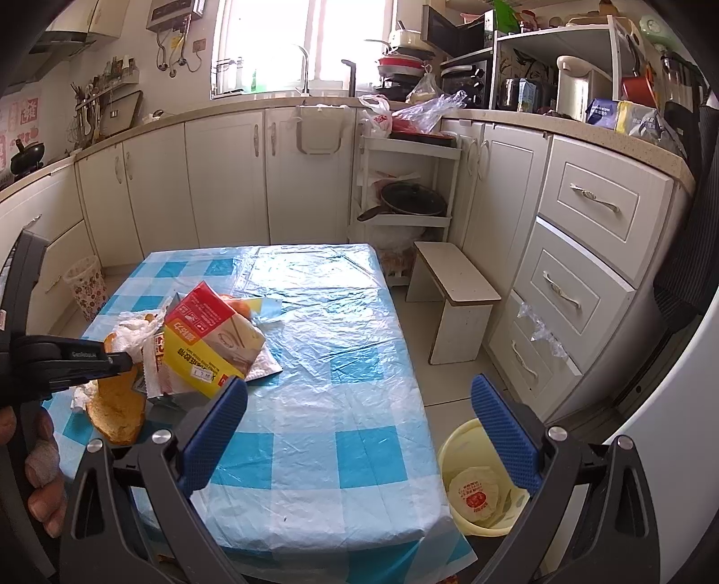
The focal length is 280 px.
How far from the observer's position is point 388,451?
0.213 meters

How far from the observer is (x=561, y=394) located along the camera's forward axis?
0.494 m

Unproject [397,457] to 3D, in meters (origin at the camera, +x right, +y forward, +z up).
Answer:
(0.032, 0.209, -0.134)

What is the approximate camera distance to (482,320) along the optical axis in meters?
0.790

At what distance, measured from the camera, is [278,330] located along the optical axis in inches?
13.39

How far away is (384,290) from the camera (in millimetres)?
422

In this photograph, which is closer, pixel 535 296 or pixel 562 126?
pixel 562 126

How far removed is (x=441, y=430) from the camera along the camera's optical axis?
0.672 meters

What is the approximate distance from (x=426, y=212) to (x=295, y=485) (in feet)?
3.354

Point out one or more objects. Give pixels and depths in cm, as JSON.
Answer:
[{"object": "round white wrapper", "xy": [473, 494], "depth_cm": 42.5}]

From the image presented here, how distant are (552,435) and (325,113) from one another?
104.3 centimetres

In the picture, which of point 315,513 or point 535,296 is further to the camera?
point 535,296

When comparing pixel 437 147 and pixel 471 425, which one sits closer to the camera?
pixel 471 425

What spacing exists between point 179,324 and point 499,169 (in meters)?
0.871

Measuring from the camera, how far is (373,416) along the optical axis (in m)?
0.245

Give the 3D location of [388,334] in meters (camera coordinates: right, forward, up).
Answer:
(0.036, 0.341, -0.042)

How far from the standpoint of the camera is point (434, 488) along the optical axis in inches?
7.12

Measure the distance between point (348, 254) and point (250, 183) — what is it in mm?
812
